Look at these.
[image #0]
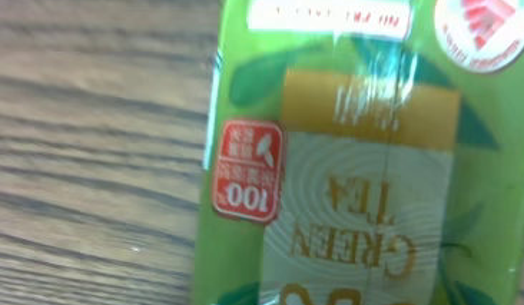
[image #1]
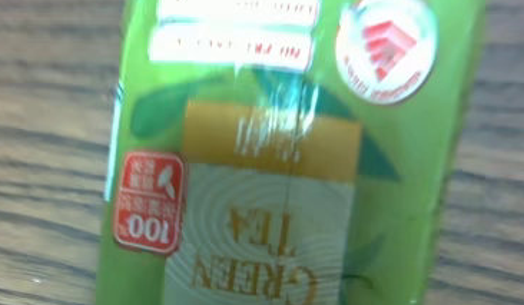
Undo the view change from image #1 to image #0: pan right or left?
right
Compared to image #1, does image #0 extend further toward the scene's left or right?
left
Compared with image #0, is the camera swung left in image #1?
no
